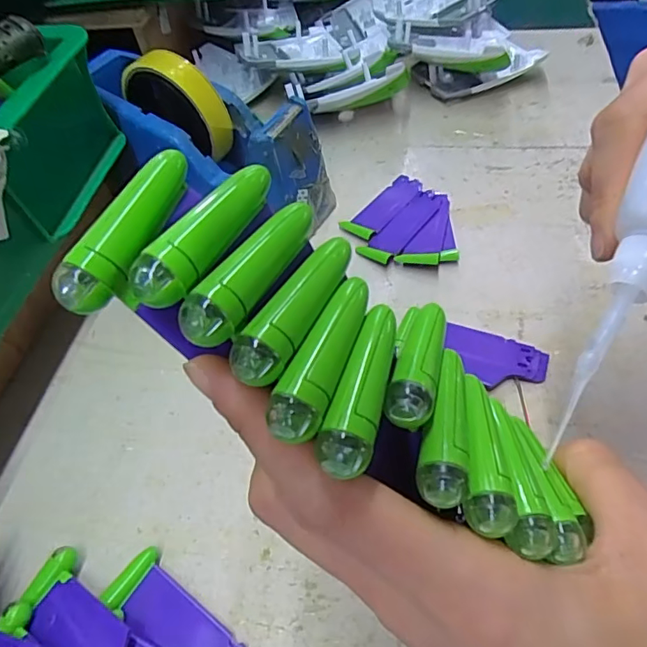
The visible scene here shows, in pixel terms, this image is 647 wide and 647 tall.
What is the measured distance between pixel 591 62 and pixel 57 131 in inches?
18.84

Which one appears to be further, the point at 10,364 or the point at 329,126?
the point at 329,126

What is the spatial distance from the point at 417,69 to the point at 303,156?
22.9 cm

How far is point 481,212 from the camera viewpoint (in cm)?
39.3

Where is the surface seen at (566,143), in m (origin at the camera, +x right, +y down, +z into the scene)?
(0.202, -0.149, 0.424)

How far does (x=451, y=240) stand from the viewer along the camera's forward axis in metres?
0.37

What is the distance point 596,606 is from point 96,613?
8.34 inches

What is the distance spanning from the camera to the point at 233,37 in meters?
0.52

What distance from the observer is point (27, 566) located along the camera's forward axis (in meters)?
0.26

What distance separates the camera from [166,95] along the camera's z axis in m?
0.35

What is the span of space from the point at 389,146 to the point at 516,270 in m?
0.17

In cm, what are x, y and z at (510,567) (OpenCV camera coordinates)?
(4.3, 5.6, 11.7)

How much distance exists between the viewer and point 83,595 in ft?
0.78

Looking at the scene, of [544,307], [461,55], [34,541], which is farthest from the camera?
[461,55]

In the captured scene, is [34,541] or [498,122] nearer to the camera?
[34,541]

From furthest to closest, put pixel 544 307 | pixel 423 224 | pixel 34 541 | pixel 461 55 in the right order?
pixel 461 55
pixel 423 224
pixel 544 307
pixel 34 541

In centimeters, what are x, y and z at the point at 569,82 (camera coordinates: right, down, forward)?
(23.2, -22.7, 48.0)

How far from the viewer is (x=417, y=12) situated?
53.5cm

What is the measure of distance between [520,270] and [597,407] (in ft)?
0.35

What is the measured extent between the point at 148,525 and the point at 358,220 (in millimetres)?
254

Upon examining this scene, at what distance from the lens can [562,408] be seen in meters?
0.29

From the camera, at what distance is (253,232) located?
0.406 feet

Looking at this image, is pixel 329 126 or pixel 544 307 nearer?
pixel 544 307
